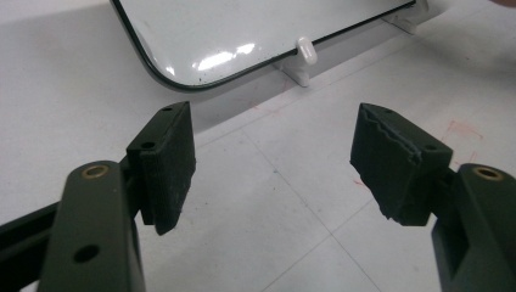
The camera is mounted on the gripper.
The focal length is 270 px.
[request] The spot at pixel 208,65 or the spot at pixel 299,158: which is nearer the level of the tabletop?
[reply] The spot at pixel 299,158.
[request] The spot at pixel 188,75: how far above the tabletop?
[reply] About 3.7 centimetres.
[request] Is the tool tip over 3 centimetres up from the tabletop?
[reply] Yes.
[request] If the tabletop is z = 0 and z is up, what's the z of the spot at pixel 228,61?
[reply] About 3.6 centimetres.
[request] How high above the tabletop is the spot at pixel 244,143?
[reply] About 0.0 centimetres.
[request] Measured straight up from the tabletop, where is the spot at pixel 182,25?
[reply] About 5.6 centimetres.
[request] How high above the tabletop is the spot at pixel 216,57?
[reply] About 4.0 centimetres.
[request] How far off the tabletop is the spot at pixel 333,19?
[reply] About 3.8 centimetres.
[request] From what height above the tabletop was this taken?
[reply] About 14.5 centimetres.
